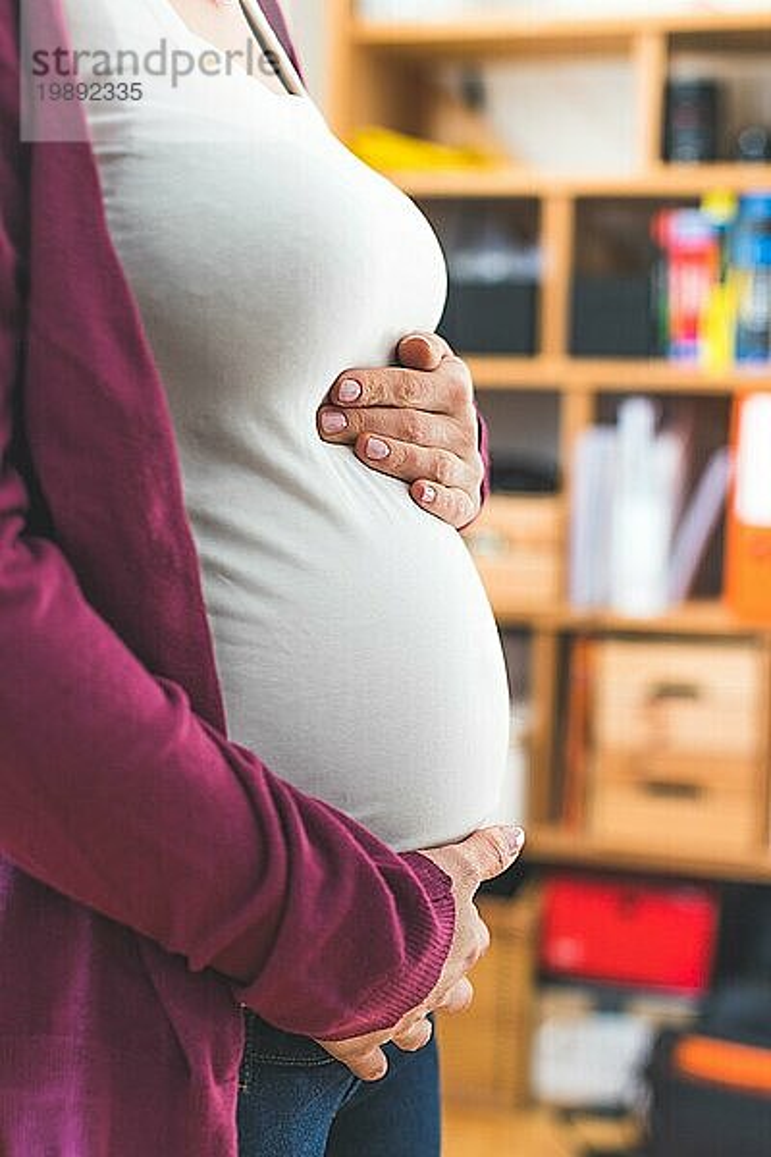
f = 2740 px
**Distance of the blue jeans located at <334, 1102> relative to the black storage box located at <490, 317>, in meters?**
2.8m

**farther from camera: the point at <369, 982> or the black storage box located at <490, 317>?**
the black storage box located at <490, 317>

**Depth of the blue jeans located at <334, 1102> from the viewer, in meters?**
2.1m

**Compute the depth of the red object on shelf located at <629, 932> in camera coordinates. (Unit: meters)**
4.9m

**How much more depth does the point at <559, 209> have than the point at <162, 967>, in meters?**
2.8m

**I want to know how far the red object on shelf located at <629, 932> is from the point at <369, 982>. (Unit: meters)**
3.0m

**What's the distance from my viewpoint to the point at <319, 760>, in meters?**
2.0m

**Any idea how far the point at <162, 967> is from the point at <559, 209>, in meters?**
3.0m

